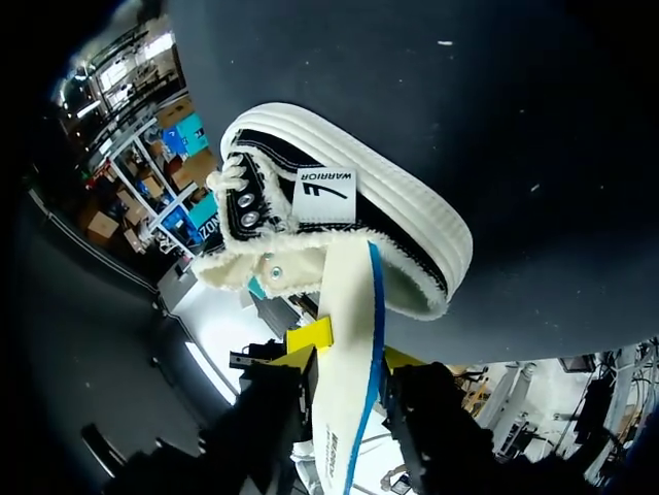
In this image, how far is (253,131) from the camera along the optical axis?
0.458 feet

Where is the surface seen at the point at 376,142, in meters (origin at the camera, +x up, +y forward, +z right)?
(0.076, 0.121, 0.021)

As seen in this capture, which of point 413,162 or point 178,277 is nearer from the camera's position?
point 413,162

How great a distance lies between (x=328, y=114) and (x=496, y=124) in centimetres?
11.1

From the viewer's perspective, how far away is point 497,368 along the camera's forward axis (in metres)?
1.632

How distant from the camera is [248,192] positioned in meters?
0.127

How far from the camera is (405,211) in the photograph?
11.3 centimetres

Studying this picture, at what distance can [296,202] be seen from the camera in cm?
11.5

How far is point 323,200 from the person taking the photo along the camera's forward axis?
114 mm

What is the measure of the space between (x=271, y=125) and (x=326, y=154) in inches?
2.27

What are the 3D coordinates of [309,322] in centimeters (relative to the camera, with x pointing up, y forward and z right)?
(-42.7, 150.6, -24.7)

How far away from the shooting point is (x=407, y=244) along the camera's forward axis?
0.363ft

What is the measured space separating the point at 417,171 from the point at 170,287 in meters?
4.571

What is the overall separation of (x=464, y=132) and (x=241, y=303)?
382.2cm

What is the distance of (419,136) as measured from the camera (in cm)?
9.7

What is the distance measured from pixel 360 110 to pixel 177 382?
4.283 meters

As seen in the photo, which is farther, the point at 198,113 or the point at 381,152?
the point at 198,113

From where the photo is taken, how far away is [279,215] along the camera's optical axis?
11.3 centimetres

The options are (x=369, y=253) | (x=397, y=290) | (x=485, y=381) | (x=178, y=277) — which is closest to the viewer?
(x=369, y=253)

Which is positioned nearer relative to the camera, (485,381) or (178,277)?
(485,381)

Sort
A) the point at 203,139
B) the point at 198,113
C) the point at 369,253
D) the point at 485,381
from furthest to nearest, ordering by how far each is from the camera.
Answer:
the point at 485,381 → the point at 203,139 → the point at 198,113 → the point at 369,253

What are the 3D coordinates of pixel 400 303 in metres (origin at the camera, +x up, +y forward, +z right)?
(-0.028, 0.145, 0.039)

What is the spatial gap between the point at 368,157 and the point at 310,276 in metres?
0.102
